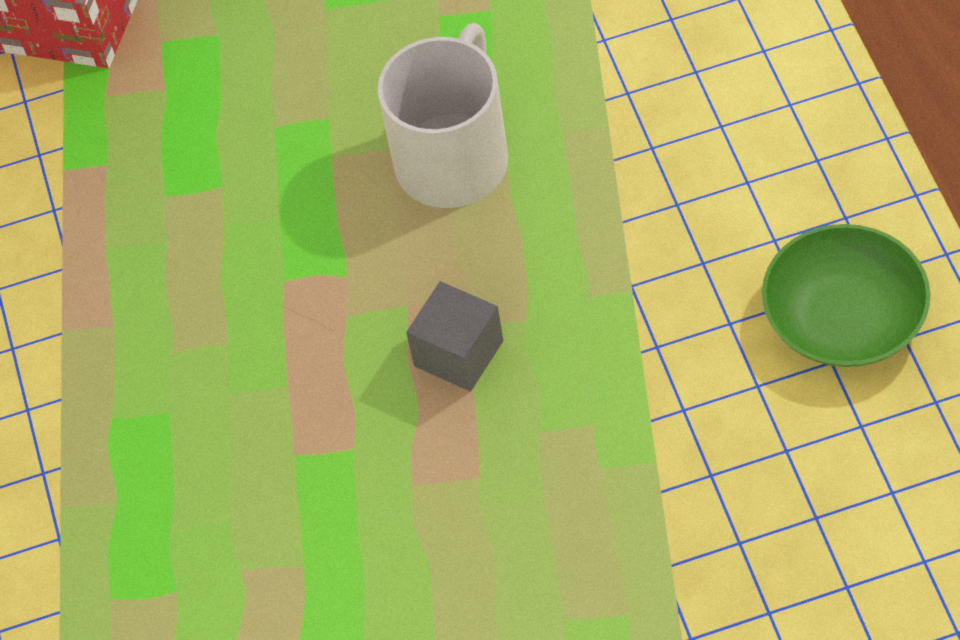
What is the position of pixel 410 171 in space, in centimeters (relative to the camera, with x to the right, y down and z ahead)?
(-4.8, -10.3, 168.8)

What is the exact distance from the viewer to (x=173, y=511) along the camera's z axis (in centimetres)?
160.4

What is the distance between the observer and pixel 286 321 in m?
1.675

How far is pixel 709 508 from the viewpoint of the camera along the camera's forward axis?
5.146 feet

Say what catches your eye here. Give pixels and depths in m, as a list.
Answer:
- bowl (846, 295): 1.639 m

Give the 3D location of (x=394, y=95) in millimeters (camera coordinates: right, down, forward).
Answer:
(-60, -157, 1697)

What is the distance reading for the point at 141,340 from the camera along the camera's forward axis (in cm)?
167.7

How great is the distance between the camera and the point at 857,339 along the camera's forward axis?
5.315ft

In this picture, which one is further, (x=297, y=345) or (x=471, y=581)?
(x=297, y=345)

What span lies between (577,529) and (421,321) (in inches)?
6.83

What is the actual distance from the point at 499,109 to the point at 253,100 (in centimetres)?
21.0

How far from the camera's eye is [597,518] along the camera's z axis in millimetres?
1572

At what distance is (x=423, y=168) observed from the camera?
1.676m

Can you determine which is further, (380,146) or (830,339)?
(380,146)

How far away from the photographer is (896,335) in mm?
1613

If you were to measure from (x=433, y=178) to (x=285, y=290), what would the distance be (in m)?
0.129

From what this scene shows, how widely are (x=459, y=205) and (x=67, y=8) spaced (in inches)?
12.62
